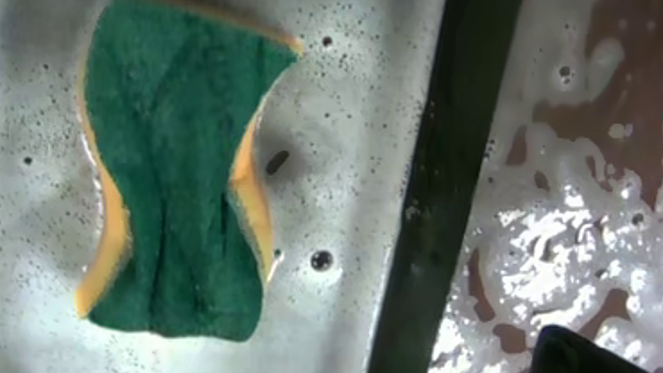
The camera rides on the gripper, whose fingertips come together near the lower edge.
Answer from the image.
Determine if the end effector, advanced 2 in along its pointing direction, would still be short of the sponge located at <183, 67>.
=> yep
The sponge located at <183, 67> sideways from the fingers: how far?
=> Centering the tool tip on the sponge located at <183, 67> calls for a sideways translation of 2.0 cm to the left.
